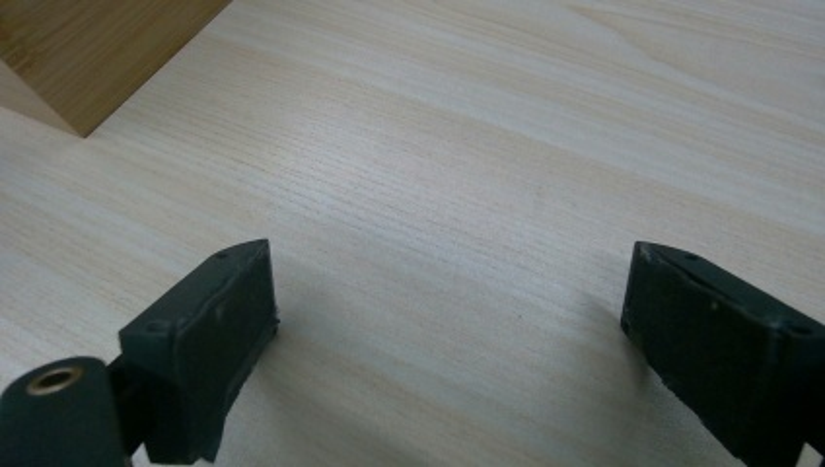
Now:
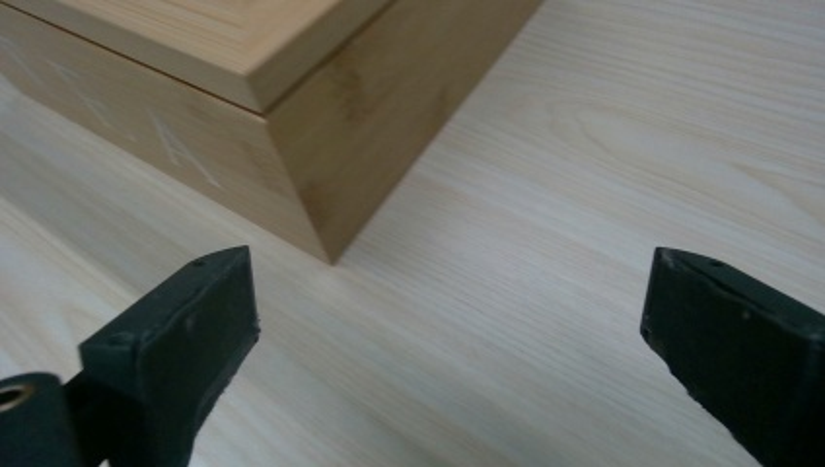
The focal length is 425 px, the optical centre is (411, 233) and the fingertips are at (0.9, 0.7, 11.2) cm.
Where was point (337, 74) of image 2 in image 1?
out of view
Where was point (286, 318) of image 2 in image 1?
[11, 201]
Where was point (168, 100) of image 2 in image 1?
out of view
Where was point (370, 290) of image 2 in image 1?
[129, 160]
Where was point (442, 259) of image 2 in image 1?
[225, 120]
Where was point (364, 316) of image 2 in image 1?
[117, 188]
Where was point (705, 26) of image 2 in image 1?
out of view
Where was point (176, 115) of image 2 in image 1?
out of view
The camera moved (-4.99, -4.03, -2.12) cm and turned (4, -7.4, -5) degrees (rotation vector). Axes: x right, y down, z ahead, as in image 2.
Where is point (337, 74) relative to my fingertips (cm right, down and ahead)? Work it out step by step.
Same point in image 1: out of view, so can't triangulate
Estimated depth ≈ 12.0 cm
Right of the camera = (x − centre x) × depth / focal length = (337 − 411) × 12.0 / 425 = -2.1 cm
Down from the camera = (y − centre y) × depth / focal length = (74 − 233) × 12.0 / 425 = -4.5 cm
From the fingertips = (right, down, depth) − fingertips = (-2.1, -4.5, 12.0) − (0.9, 0.7, 11.2) = (-3.0, -5.2, 0.8) cm
Between the fingers? no
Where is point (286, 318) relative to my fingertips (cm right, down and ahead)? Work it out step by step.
Same point in image 1: (11, 201)
Lens distortion: small
With the camera's turn undone = (11, 201) rotated by (-4, 7.4, 5) degrees = (108, 204)
Parallax in x = 108 − 286 = -178 px
Pixels from centre = 108 − 411 = -303 px
Depth = (focal length × move right − pixels from centre × move ahead) / parallax = (425 × (-4.99) − (-303) × (-2.12)) / (-178) = (-2120.75 − 642.36) / (-178) = -2763.11 / (-178) = 15.5 cm
Right of the camera = (x − centre x) × depth / focal length = (286 − 411) × 15.5 / 425 = -4.6 cm
Down from the camera = (y − centre y) × depth / focal length = (318 − 233) × 15.5 / 425 = 3.1 cm
From the fingertips = (right, down, depth) − fingertips = (-4.6, 3.1, 15.5) − (0.9, 0.7, 11.2) = (-5.5, 2.4, 4.3) cm
Between the fingers? no
